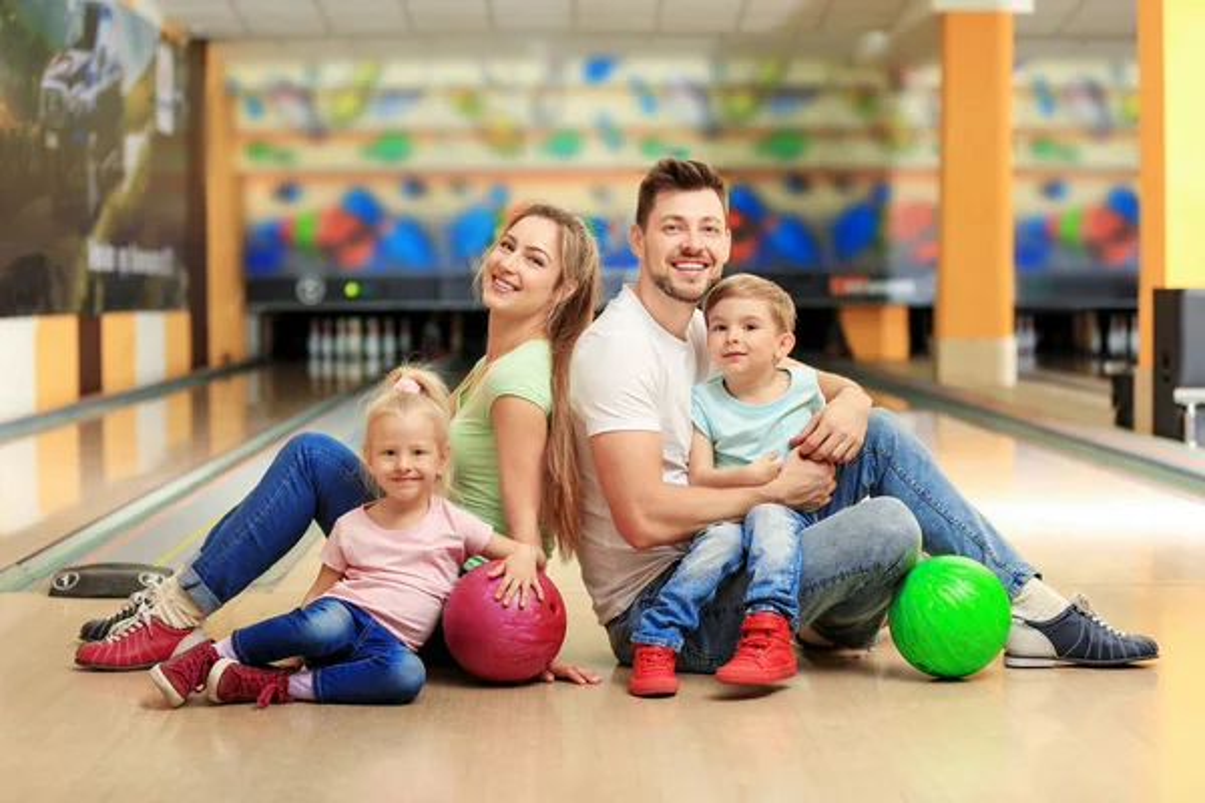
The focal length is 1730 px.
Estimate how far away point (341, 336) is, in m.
16.062
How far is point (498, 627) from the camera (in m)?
3.008
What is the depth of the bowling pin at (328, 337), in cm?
1598.4
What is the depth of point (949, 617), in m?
3.035
